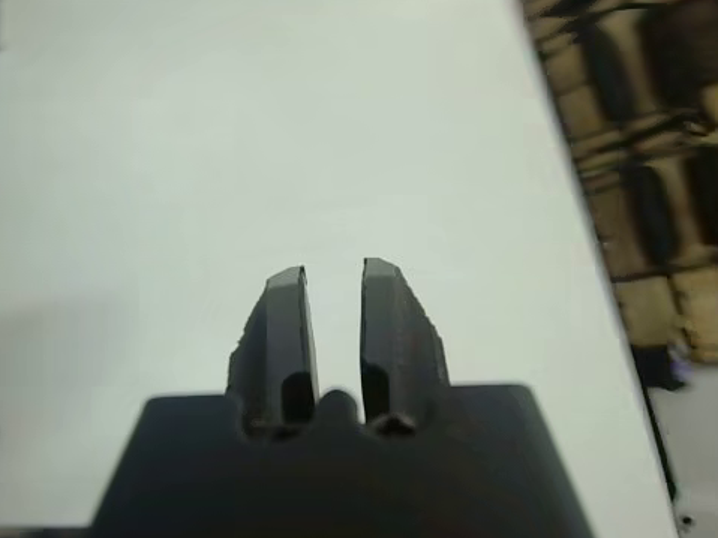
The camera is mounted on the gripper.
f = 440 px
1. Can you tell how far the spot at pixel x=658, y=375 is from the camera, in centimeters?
Roughly 235.2 cm from the viewpoint.
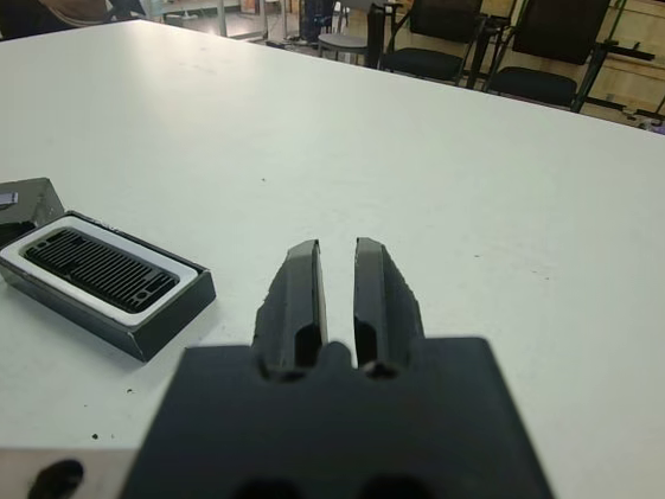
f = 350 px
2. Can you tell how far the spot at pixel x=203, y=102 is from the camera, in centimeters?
Roughly 44.4 cm from the viewpoint.
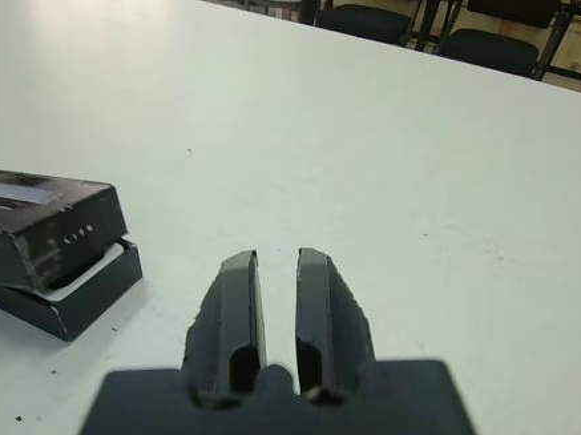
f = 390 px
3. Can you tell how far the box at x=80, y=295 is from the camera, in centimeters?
Roughly 16.2 cm from the viewpoint.
